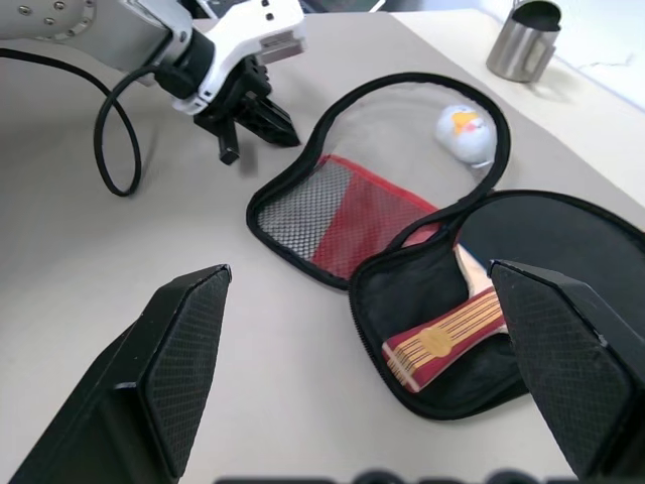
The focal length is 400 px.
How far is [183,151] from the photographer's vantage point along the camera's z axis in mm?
363

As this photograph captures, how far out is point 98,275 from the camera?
268 mm

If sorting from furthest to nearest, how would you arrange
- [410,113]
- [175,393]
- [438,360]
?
[410,113] → [438,360] → [175,393]

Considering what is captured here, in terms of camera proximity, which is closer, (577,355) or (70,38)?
(577,355)

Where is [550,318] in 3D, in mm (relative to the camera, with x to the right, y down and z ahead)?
(46, 15, 78)

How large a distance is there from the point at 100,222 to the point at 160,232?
0.048 m

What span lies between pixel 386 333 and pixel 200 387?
18.5 cm

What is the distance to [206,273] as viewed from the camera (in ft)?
0.301

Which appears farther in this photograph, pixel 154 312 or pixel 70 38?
pixel 70 38

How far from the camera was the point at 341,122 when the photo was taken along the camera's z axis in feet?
1.365

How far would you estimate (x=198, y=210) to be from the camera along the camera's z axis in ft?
1.032

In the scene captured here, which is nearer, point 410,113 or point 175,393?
point 175,393

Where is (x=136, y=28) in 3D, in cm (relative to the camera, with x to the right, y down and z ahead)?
(-11.7, -13.7, 25.2)

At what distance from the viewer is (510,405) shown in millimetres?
234

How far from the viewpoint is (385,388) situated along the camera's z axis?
0.236 m

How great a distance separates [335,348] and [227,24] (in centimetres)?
24.3

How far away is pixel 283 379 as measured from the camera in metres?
0.232

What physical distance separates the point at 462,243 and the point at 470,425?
5.31 inches

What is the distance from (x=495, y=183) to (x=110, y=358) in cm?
34.7

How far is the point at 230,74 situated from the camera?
0.999 feet

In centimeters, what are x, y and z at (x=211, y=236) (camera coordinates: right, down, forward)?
(-8.0, -0.5, 29.8)

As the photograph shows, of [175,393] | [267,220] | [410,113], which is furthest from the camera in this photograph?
[410,113]
